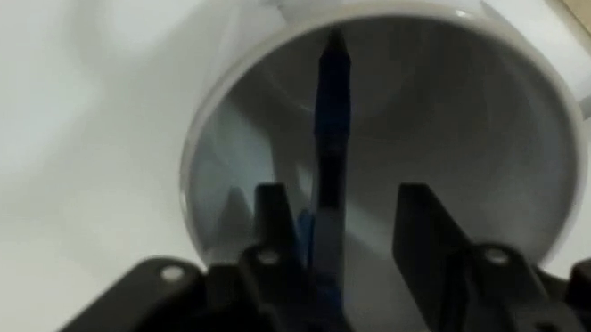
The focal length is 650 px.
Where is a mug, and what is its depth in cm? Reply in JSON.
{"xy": [463, 107], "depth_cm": 20.6}
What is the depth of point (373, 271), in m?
0.188
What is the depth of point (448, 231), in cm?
14.0
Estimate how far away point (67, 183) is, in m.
0.298
